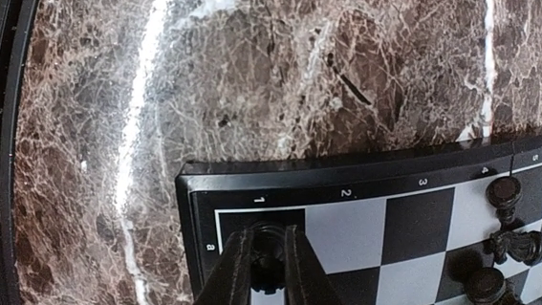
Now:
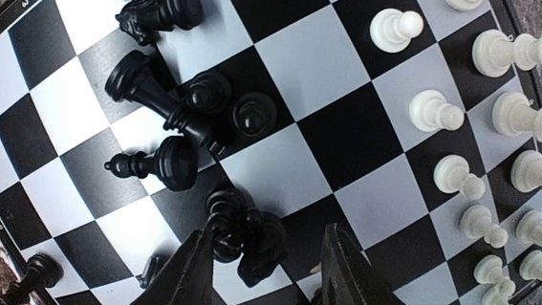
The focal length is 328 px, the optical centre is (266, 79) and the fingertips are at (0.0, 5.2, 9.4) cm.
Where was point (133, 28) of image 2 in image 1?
[503, 252]
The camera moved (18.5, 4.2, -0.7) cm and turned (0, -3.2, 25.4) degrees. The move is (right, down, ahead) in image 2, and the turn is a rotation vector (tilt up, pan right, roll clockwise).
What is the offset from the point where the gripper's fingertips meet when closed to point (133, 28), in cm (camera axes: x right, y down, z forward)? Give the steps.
Match in image 1: (503, 252)
Lens distortion: too large to triangulate
Depth by eye ≈ 10.9 cm
Right of the camera ≈ -4.7 cm
Down from the camera ≈ -1.8 cm
From the fingertips = (right, down, depth) − fingertips = (-4.7, -1.8, 10.9) − (0.0, 5.2, 9.4) = (-4.7, -7.0, 1.5) cm
Would closing now pinch that exact spot? no
